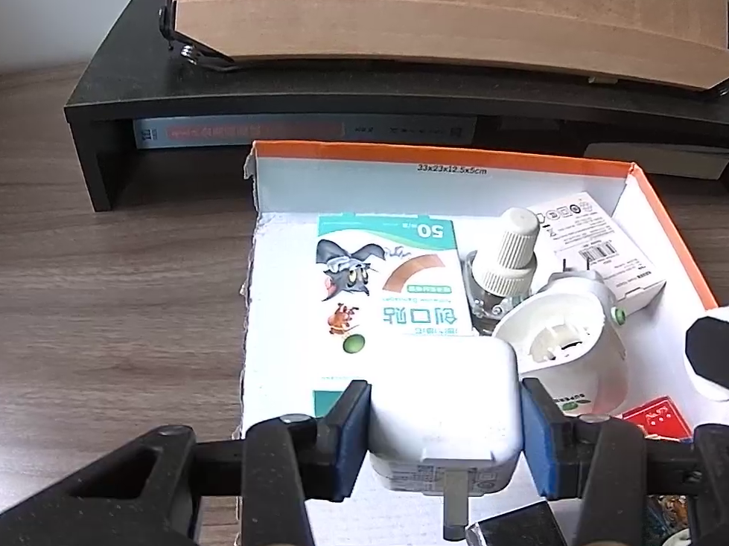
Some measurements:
closer to camera (the white power adapter box at (446, 417) vs the orange-rimmed box at (301, 179)): The white power adapter box.
gripper opening for the small bottle at (500, 270): 3cm.
